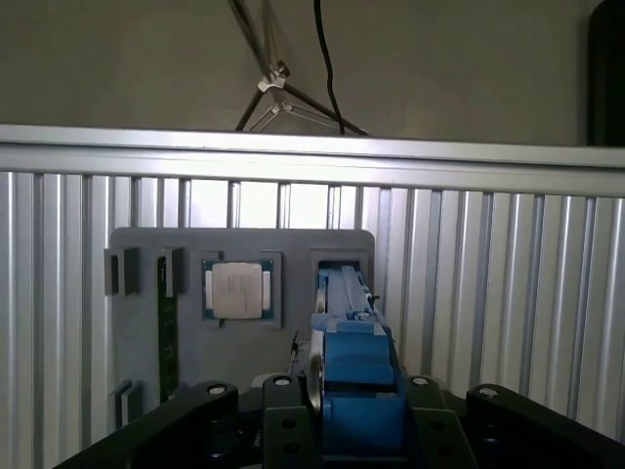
Operator: Pick the nearer of point x=216, y=385 and point x=427, y=164.
Robot: Point x=216, y=385
Operator: How distant is point x=432, y=40 from point x=128, y=327, in centimeters?
Robot: ~112.0 centimetres
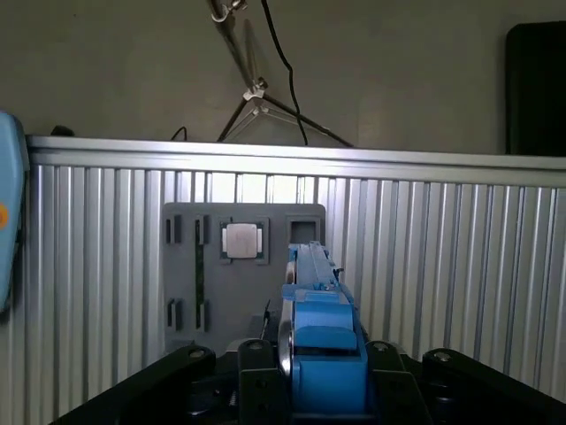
Operator: Pick the nearer of point x=540, y=384 and point x=340, y=337.
Robot: Point x=340, y=337
Operator: How distant is point x=541, y=176 from point x=385, y=345, in centimeters?
Robot: ~45.1 centimetres
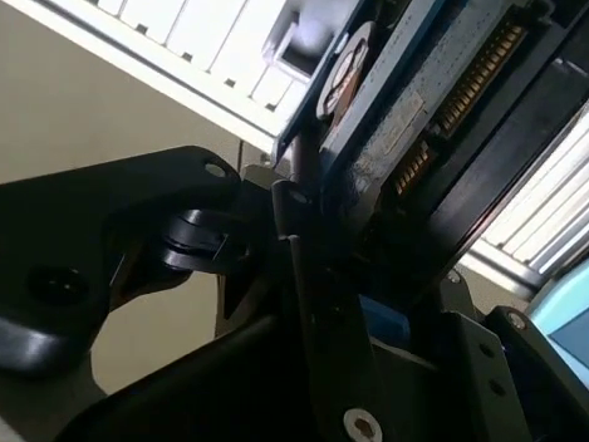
Operator: Pick the nearer of point x=70, y=128 and point x=148, y=256.
Robot: Point x=148, y=256
Operator: How distant is point x=70, y=128 from point x=265, y=273, in centimeters?
Robot: ~139.4 centimetres
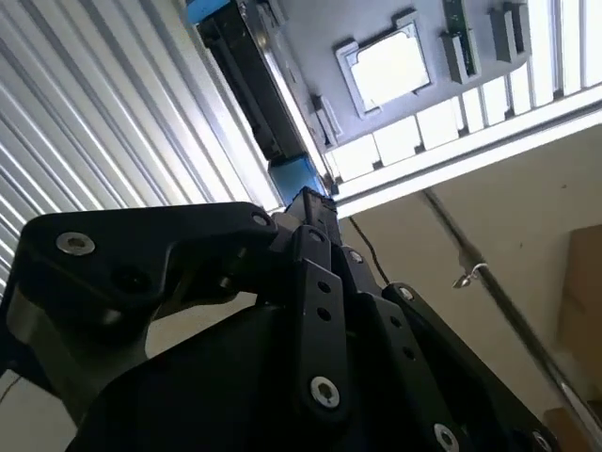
Operator: Pick the nearer of point x=32, y=239 and point x=277, y=160.
Robot: Point x=32, y=239
Operator: How distant is point x=475, y=311 from point x=390, y=320, in centimeters?
Robot: ~149.2 centimetres
